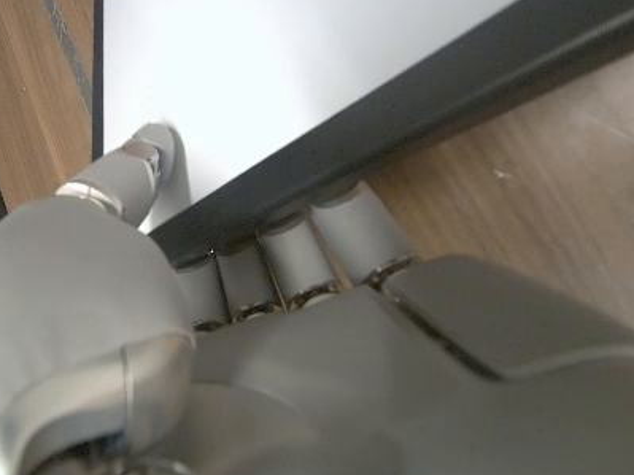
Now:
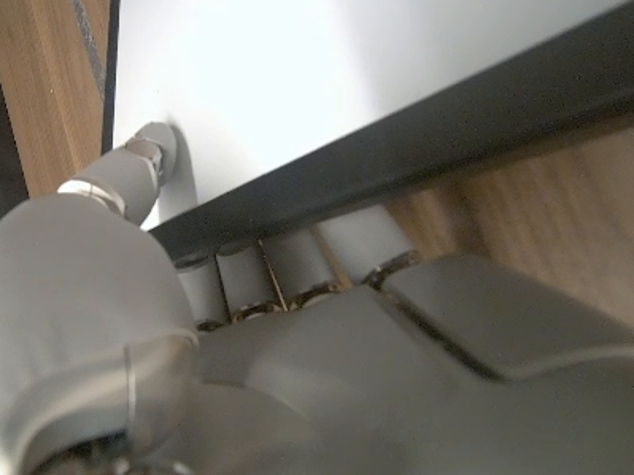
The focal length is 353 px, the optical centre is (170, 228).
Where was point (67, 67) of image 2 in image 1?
[38, 61]
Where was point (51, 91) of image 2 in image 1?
[23, 89]
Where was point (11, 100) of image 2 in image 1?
out of view
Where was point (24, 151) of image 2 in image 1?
out of view
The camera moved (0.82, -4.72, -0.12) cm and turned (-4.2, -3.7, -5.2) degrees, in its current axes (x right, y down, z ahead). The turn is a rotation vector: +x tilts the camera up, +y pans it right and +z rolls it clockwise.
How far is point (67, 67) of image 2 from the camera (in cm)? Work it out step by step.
Match in image 1: (38, 61)
Lens distortion: small, but non-square pixels can throw off triangulation
Depth by eye ~ 38.2 cm
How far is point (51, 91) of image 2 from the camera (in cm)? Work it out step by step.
Match in image 1: (23, 89)
Lens distortion: small, but non-square pixels can throw off triangulation
Depth by eye ~ 41.9 cm
